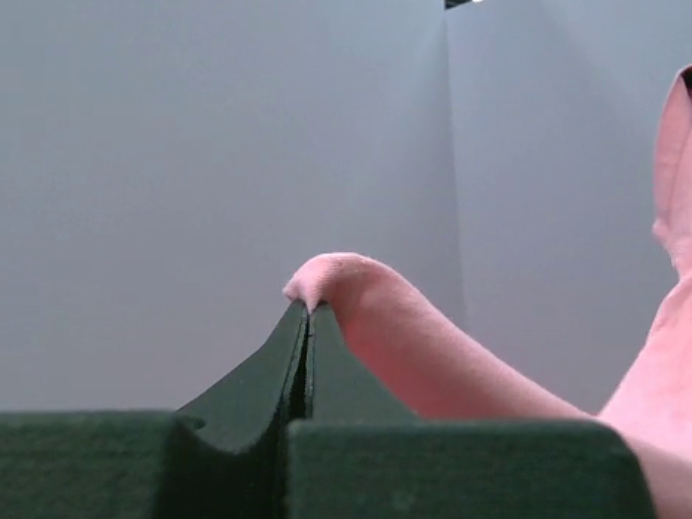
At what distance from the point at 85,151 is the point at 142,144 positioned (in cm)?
7.2

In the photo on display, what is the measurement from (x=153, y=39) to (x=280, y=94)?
0.656ft

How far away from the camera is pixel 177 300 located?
792 mm

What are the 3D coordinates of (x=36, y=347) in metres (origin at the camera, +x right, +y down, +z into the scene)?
(-0.374, 0.106, 0.692)

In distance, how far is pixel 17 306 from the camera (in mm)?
671

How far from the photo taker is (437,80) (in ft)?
3.53

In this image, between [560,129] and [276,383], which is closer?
[276,383]

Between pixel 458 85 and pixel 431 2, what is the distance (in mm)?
164

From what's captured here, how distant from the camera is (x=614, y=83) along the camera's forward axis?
911 millimetres

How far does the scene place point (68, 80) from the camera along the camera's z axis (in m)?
0.67

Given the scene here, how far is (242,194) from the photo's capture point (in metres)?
0.83

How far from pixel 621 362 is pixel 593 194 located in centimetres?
27.6

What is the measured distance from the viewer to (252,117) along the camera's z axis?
0.83 meters

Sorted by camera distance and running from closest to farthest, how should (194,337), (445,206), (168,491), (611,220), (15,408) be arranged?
(168,491), (15,408), (194,337), (611,220), (445,206)

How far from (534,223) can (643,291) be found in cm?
21.5

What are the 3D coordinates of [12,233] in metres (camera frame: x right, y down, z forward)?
(-0.385, -0.030, 0.656)

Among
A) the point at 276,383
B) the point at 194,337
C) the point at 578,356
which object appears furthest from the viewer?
the point at 578,356

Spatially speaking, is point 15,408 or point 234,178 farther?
point 234,178

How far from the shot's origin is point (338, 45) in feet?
2.99

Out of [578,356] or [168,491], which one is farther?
[578,356]

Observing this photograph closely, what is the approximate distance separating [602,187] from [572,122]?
121mm

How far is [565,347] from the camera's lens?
1024 millimetres

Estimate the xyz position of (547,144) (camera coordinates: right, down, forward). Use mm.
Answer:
(348, -199, 1003)
